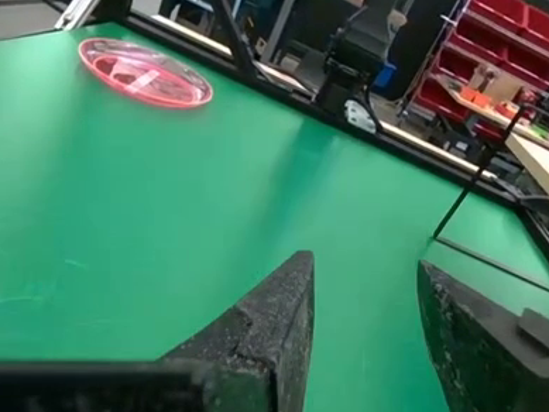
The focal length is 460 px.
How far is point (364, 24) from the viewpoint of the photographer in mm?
658

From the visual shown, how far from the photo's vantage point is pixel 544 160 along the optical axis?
386 mm

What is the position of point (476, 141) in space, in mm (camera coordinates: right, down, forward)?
(1282, -407, 2781)

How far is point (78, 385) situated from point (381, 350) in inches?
12.44

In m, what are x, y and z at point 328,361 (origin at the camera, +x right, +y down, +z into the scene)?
(0.036, 0.102, 0.300)

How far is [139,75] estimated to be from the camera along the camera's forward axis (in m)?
0.55

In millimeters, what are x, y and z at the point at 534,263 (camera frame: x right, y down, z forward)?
(345, 76, 579)

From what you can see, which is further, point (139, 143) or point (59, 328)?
point (139, 143)

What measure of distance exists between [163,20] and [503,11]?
3.94 metres

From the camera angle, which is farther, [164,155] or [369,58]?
[369,58]

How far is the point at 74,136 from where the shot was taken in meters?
0.40

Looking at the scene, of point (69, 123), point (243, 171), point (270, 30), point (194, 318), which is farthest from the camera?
point (270, 30)

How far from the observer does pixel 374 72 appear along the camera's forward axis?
0.68 metres

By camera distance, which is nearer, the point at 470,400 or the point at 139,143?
the point at 470,400

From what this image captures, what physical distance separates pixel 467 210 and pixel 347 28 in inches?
12.62

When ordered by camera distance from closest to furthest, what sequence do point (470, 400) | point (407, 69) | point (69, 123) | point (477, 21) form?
1. point (470, 400)
2. point (69, 123)
3. point (477, 21)
4. point (407, 69)

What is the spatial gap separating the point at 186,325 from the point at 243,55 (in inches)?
19.88

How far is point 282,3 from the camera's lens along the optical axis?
2.64m

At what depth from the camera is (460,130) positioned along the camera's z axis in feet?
9.69

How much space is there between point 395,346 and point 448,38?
414.8cm

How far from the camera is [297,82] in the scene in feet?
2.53

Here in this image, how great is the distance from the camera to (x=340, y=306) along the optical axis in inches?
13.74

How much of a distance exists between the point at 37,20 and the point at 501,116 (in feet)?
9.72
